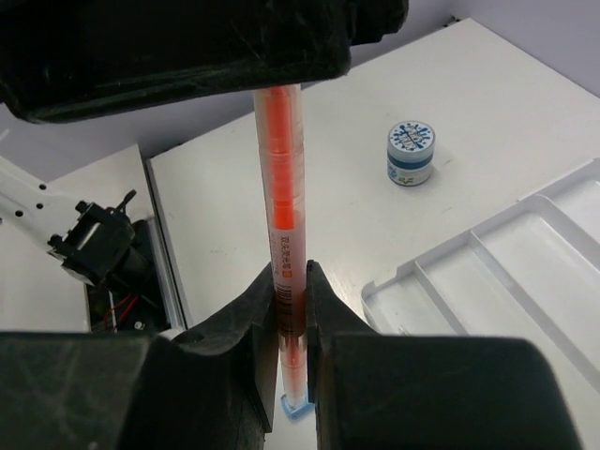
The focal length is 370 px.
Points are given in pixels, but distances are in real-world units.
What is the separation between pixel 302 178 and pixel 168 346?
64 mm

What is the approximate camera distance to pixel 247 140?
2.169 feet

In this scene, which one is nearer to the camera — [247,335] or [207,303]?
[247,335]

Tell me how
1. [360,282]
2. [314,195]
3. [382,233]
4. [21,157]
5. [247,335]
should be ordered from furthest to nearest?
[21,157] > [314,195] > [382,233] > [360,282] > [247,335]

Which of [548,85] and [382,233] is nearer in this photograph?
[382,233]

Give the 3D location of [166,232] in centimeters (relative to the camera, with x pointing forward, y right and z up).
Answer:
(58.2, -22.5, -1.5)

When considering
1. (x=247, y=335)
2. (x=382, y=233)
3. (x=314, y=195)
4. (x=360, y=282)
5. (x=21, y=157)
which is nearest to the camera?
(x=247, y=335)

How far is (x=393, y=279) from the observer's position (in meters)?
0.458

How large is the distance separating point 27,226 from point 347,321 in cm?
42.5

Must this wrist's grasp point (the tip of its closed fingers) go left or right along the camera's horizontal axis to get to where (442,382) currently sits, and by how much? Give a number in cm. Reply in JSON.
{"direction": "right", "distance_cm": 1.7}

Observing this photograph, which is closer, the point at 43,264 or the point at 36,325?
the point at 36,325

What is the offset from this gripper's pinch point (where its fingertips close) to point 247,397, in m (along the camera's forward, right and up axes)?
(-0.092, -0.004, -0.008)

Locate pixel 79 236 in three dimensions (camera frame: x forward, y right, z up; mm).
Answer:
(411, -258, -16)

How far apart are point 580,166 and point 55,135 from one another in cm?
81.7

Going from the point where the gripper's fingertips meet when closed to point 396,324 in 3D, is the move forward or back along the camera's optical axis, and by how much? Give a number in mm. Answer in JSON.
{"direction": "forward", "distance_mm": 284}

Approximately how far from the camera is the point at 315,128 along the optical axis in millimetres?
644

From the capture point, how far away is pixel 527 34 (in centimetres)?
63.3

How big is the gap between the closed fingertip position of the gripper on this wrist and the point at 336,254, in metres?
0.357

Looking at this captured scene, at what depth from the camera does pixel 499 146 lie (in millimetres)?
549

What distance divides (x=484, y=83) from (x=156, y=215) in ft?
1.963

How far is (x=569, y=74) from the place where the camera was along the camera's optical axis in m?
0.594

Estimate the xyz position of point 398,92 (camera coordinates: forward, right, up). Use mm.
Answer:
(656, 162, 233)

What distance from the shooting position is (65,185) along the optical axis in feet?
2.237

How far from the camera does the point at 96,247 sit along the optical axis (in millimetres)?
420

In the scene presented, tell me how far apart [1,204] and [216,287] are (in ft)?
0.836

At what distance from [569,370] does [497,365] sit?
445mm

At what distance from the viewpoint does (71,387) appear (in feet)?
0.102
